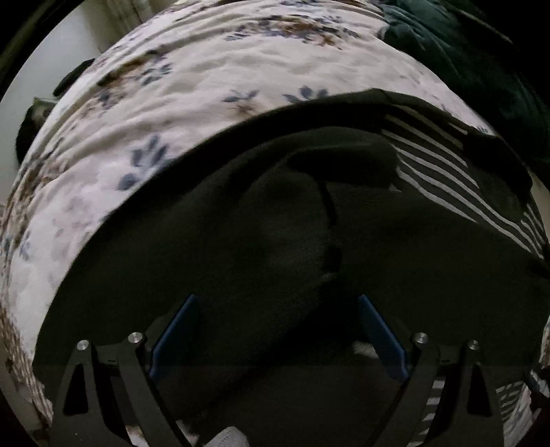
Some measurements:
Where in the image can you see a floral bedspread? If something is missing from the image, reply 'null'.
(179, 103)
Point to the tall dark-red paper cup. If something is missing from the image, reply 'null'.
null
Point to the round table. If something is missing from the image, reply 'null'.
null
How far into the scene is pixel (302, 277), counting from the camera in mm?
Approx. 112 millimeters.
